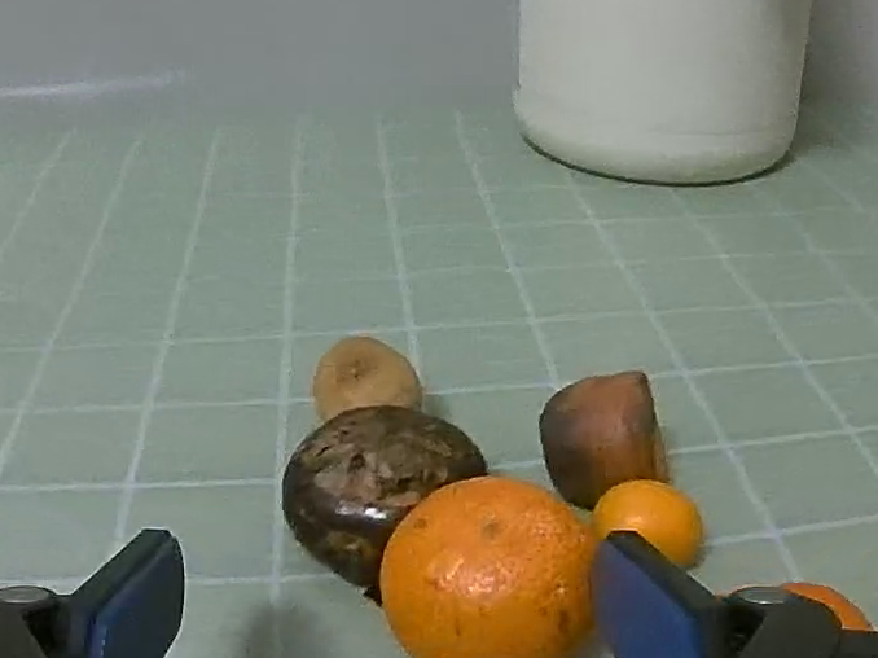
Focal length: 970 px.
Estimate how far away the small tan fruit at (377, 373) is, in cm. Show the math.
Physical size ≈ 2.5 cm
Opposite edges: (311, 382), (414, 369)
Size in the image = √((414 − 311)² + (382 − 369)²) = 104 px
Depth = focal length × physical size ÷ size in the image = 970 × 2.5 ÷ 104 = 23.3 cm
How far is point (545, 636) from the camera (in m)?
0.15
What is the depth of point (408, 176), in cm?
39.5
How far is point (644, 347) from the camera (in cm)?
27.8
